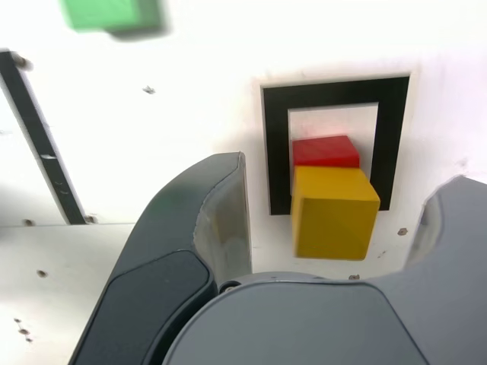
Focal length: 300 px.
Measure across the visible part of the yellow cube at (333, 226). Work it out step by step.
True size ≈ 5.4 cm
Edge pixels: (332, 259), (337, 168)
Apparent size = √((337 − 332)² + (259 − 168)²) = 91 px
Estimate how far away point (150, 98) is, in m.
0.21
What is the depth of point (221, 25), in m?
0.19
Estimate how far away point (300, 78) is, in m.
0.20
